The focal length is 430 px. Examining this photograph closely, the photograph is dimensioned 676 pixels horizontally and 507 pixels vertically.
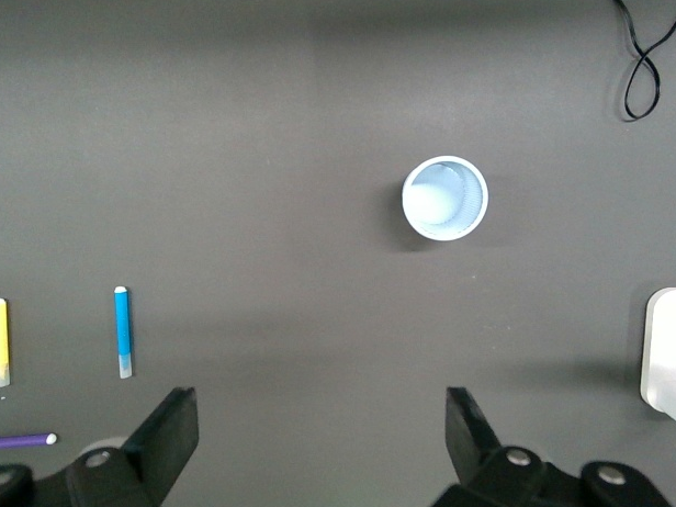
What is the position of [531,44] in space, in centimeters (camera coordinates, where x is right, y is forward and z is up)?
(23.9, 51.7, 25.8)

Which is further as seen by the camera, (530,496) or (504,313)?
(504,313)

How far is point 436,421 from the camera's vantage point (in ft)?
1.959

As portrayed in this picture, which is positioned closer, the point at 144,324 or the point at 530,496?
the point at 530,496

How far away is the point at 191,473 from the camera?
636 mm

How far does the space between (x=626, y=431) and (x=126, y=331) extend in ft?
2.340

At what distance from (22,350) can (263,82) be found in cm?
52.3

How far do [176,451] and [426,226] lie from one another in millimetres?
426

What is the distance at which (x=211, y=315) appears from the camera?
595 millimetres

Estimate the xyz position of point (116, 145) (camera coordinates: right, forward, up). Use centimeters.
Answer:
(-29.7, 56.8, 14.5)

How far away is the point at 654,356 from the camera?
0.551 m

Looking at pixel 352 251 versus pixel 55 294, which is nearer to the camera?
pixel 352 251

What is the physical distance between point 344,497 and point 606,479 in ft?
2.024

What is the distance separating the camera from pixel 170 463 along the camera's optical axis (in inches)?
5.11

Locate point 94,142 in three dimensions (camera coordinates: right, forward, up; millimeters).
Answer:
(-328, 570, 150)

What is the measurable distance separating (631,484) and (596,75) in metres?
0.566

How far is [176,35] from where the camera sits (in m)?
0.543

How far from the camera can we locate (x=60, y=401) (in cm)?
63.1

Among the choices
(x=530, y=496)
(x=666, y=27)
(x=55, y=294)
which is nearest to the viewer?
(x=530, y=496)

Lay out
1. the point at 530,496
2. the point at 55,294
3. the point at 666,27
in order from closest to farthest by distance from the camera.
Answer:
the point at 530,496, the point at 666,27, the point at 55,294

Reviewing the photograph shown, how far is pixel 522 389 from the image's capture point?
58.2 cm

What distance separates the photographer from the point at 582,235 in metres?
0.547

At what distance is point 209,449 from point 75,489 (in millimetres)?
597
